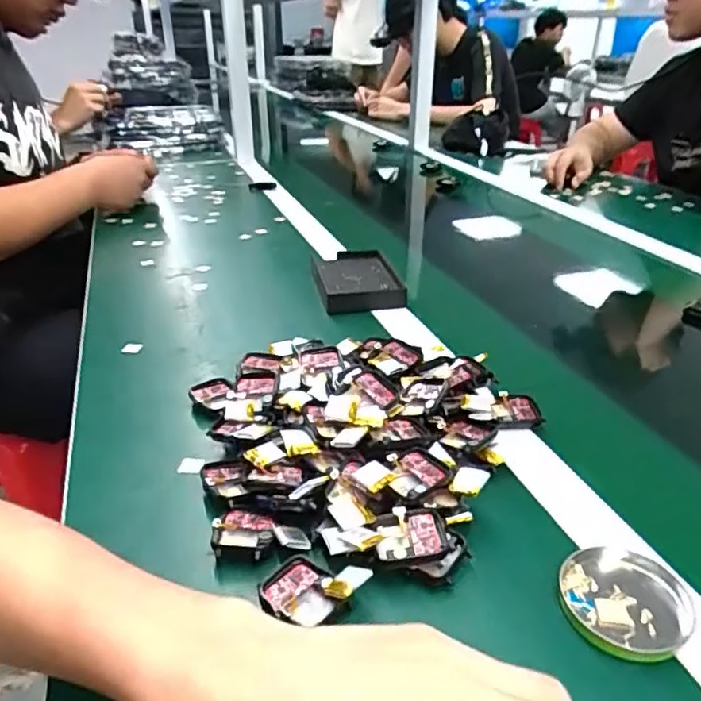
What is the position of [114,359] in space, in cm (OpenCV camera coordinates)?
(-22.6, 0.8, 57.1)

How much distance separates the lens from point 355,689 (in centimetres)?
19.8

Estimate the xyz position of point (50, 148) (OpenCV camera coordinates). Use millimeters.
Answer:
(-477, -320, 953)

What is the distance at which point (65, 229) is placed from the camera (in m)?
0.906

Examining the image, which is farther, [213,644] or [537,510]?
[537,510]

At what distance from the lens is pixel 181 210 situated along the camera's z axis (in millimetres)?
1009

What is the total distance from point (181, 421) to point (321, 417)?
134mm

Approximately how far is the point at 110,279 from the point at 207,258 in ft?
0.420

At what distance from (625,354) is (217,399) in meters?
1.219

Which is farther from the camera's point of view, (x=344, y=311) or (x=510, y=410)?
(x=344, y=311)

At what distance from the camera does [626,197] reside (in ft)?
3.722

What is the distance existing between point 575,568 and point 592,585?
1.2 cm

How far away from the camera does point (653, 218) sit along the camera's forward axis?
1.091 m

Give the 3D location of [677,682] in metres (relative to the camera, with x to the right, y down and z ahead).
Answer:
(0.157, 0.160, 0.283)

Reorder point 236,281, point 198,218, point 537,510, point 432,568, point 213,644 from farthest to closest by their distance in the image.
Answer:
1. point 198,218
2. point 236,281
3. point 537,510
4. point 432,568
5. point 213,644

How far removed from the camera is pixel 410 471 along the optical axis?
1.255 ft

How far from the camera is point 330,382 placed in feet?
1.500

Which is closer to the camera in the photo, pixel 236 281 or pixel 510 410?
pixel 510 410

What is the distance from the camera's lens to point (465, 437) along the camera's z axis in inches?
16.91

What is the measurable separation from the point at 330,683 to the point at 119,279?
2.057 ft

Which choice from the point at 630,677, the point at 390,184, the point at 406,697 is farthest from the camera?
the point at 390,184

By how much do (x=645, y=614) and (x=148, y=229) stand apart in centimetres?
82.0

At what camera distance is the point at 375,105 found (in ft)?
6.571
